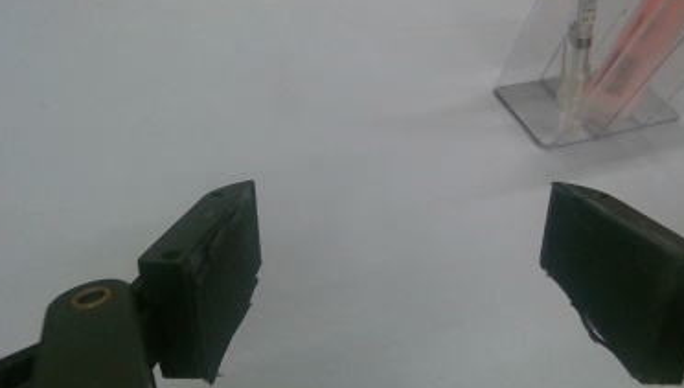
Pixel (159, 285) and pixel (85, 113): how much farther off is the second one, in inches?
5.6 inches
Measure the straight-line distance from pixel (239, 212) to pixel (39, 296). Measure in inches.
4.6 inches
In this picture, how far from the camera is pixel (206, 385), in inches?
5.5 inches
Tell me if pixel (136, 311) is nearer to the camera than 1 inch. (Y/N)
N
closest to cam between pixel (26, 179) and pixel (239, 212)?
pixel (239, 212)
